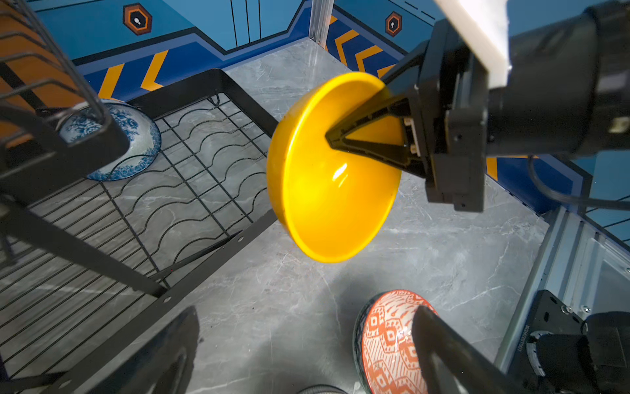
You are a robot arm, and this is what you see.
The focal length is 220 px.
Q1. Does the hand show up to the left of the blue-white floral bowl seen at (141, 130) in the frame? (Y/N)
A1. N.

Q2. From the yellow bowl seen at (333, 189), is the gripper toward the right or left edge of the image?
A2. Left.

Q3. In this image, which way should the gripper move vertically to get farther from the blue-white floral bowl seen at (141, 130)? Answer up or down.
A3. Down.

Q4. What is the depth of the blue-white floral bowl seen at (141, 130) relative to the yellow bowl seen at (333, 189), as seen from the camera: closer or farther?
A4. Farther.

